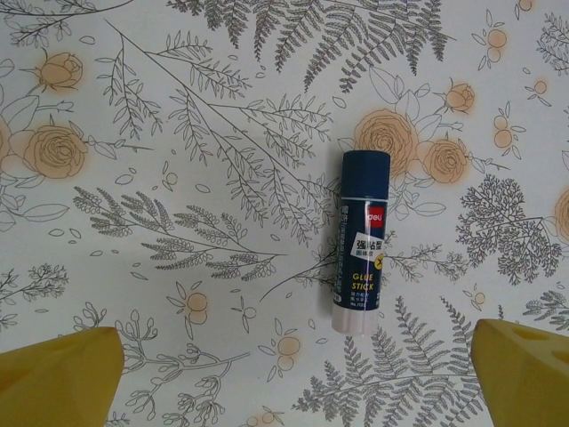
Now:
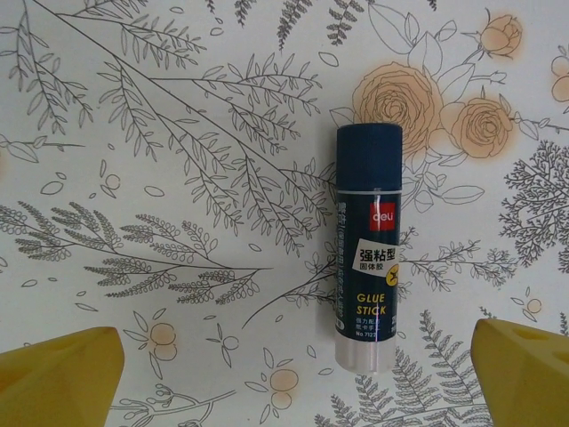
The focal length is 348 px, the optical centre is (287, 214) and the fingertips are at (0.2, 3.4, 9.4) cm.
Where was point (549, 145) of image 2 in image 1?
[492, 178]
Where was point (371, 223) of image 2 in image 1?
[366, 221]
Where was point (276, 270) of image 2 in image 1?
[289, 257]
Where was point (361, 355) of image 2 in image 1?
[353, 321]
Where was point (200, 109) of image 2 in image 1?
[243, 130]
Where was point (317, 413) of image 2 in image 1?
[313, 375]
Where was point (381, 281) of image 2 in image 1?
[371, 264]
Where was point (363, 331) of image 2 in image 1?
[355, 302]
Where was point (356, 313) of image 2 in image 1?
[351, 288]
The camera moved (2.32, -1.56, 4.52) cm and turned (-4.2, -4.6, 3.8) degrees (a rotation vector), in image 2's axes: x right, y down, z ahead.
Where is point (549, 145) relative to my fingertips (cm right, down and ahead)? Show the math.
In image 1: (492, 178)
Lens distortion: small
Without the rotation = (492, 178) rotated by (4.2, 4.6, -3.8) degrees = (530, 134)
Shift in x = 530 - 549 = -19 px
Pixels from centre = 530 - 287 = 243 px
Depth = (focal length * move right - pixels from centre * move ahead) / shift = (348 * 2.32 - 243 * 4.52) / (-19) = (807.36 - 1098.36) / (-19) = -291 / (-19) = 15.3 cm
Right of the camera ~ 11.7 cm
Down from the camera ~ -3.1 cm
Offset = (right, down, depth) - fingertips = (11.7, -3.1, 15.3) - (0.2, 3.4, 9.4) = (11.5, -6.5, 5.9) cm
Would closing now pinch that exact spot? no
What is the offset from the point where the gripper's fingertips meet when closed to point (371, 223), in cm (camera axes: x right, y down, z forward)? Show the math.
In image 1: (366, 221)
Lens distortion: small
Without the rotation = (366, 221) rotated by (4.2, 4.6, -3.8) degrees = (396, 189)
Shift in y = 189 - 223 = -34 px
Pixels from centre = 189 - 214 = -25 px
Depth = (focal length * move down - pixels from centre * move ahead) / shift = (348 * (-1.56) - (-25) * 4.52) / (-34) = (-542.88 - (-113)) / (-34) = -429.88 / (-34) = 12.6 cm
Right of the camera = (x - centre x) * depth / focal length = (371 - 287) * 12.6 / 348 = 3.0 cm
Down from the camera = (y - centre y) * depth / focal length = (223 - 214) * 12.6 / 348 = 0.3 cm
Offset = (right, down, depth) - fingertips = (3.0, 0.3, 12.6) - (0.2, 3.4, 9.4) = (2.8, -3.1, 3.2) cm
Would closing now pinch that exact spot? no
